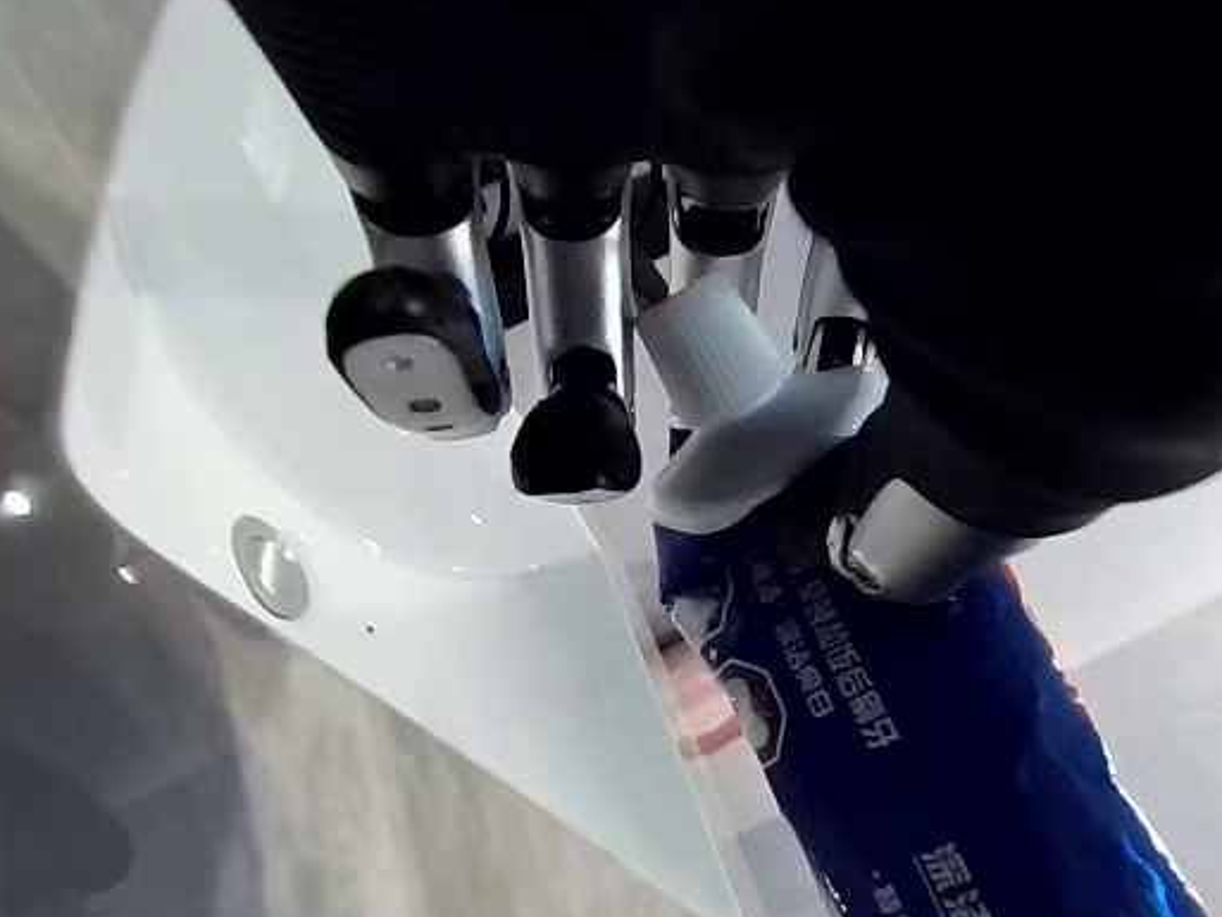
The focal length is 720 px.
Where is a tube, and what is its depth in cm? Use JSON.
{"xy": [903, 739], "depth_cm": 8.7}
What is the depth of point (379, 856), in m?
0.149
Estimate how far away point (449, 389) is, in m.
0.097
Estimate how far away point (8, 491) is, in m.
0.114
